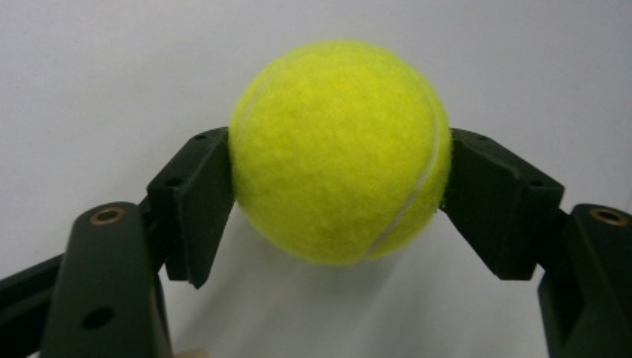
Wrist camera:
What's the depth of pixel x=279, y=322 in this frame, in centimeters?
11.9 cm
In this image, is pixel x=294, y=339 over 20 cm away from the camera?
nope
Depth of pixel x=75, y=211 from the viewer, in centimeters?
12.3 cm
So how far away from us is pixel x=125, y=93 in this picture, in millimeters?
145 mm
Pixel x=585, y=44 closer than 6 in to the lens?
nope
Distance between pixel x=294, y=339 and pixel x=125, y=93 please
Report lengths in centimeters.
12.8 cm
